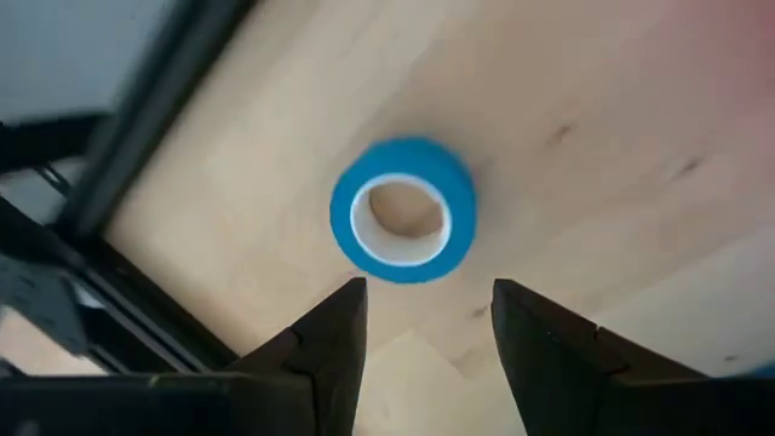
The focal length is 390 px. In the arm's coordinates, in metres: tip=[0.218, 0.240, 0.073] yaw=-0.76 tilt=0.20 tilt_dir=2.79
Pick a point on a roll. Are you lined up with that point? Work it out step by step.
Roll: pixel (403, 208)
Spot straight below the gripper: (440, 215)
Offset right in the image ≈ -0.019 m
Offset up in the image ≈ -0.009 m
Image right, in the arm's axes = (cos(yaw), sin(yaw)) = (cos(-0.76), sin(-0.76)) = (0.725, -0.689)
Image up, in the arm's axes = (-sin(yaw), cos(yaw)) = (0.689, 0.725)
Move = offset right * image right + offset up * image up = -0.019 * (0.725, -0.689) + (-0.009) * (0.689, 0.725) = (-0.020, 0.007) m
Target = tip + move = (0.218, 0.240) + (-0.020, 0.007) = (0.198, 0.247) m
Length of the move = sqrt((-0.020)^2 + 0.007^2) = 0.021 m
Lined up (within 0.02 m)? 0.021 >= 0.02, so no
